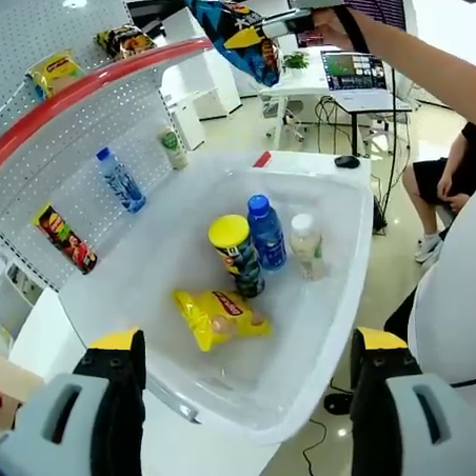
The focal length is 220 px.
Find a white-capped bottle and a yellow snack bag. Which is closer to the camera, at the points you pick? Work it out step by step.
White-capped bottle: at (305, 238), depth: about 39.2 cm
Yellow snack bag: at (216, 315), depth: about 34.2 cm
Comparison: 34.2 < 39.2
Closer to the camera: yellow snack bag
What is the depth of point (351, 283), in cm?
23.1
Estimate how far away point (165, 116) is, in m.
0.702
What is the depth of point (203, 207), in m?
0.421
